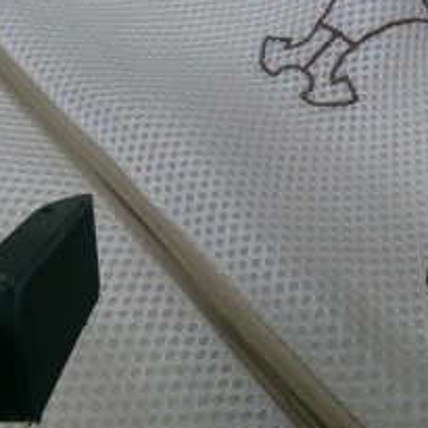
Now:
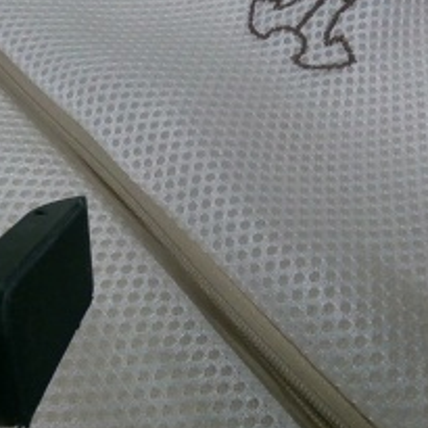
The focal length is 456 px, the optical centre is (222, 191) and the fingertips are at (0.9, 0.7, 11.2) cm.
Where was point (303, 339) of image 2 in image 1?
[309, 356]
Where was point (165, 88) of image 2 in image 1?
[184, 120]
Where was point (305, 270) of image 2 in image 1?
[312, 293]
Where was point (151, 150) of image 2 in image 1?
[171, 177]
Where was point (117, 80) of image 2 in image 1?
[140, 111]
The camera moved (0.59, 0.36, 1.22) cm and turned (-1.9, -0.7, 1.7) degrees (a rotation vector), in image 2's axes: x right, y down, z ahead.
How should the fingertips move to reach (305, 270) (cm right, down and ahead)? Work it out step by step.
Same point in image 1: (312, 293)
Lens distortion: small, but the point shifts too little to triangulate reliably
Depth ≈ 12.8 cm
Right of the camera = (x - centre x) * depth / focal length = (305 - 222) * 12.8 / 456 = 2.3 cm
Down from the camera = (y - centre y) * depth / focal length = (270 - 191) * 12.8 / 456 = 2.2 cm
Offset = (right, down, depth) - fingertips = (2.3, 2.2, 12.8) - (0.9, 0.7, 11.2) = (1.4, 1.5, 1.6) cm
Would the fingertips close on that exact spot? no
